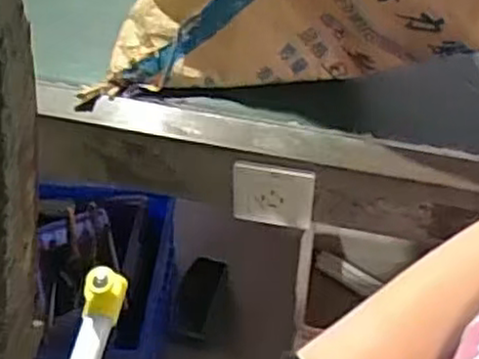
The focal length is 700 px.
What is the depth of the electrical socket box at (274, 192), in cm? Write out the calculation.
Endpoints: (232, 189), (313, 202)
Actual span: about 9.0 cm
Apparent span = sqrt((313 - 232)^2 + (202 - 189)^2) = 82 px
Distance = focal length * actual span / apparent span = 700 * 9.0 / 82 = 76.8 cm
